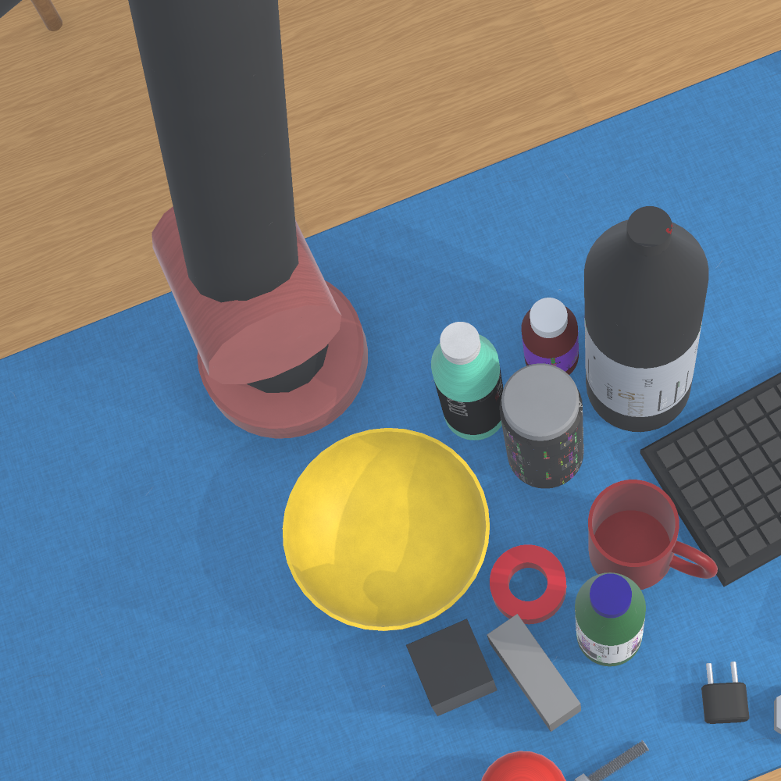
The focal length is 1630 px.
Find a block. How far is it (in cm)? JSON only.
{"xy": [534, 672], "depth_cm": 127.2}
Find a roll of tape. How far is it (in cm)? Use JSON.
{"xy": [517, 563], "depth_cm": 132.3}
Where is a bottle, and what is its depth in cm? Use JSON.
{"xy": [643, 319], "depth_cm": 114.3}
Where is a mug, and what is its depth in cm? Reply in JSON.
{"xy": [640, 535], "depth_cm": 133.4}
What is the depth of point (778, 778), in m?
2.158
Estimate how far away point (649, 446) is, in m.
1.348
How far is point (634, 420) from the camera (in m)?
1.339
